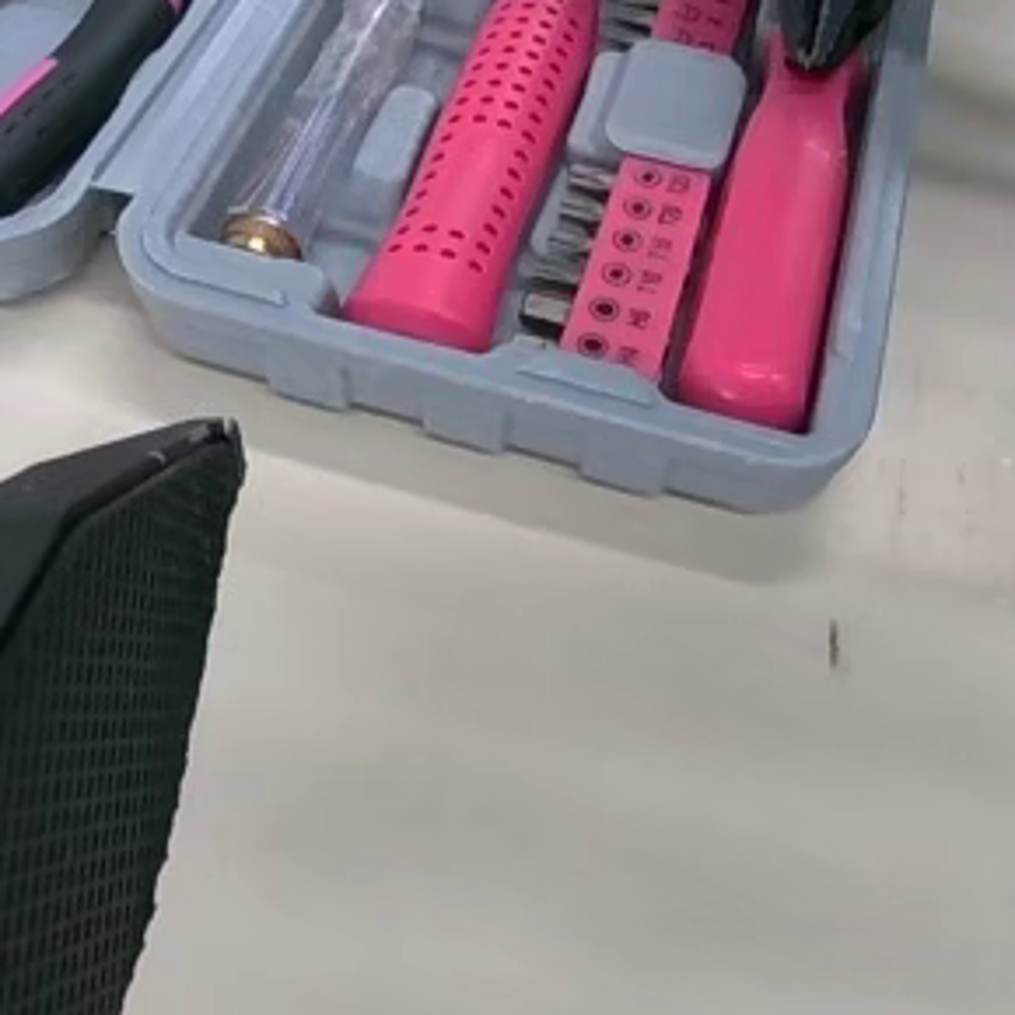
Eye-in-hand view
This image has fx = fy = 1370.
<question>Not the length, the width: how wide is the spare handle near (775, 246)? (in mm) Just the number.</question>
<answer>21</answer>
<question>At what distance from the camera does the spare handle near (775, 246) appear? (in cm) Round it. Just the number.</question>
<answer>23</answer>
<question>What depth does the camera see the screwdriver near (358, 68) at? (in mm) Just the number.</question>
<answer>249</answer>
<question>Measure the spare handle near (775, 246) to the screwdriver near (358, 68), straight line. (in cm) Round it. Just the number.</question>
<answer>8</answer>
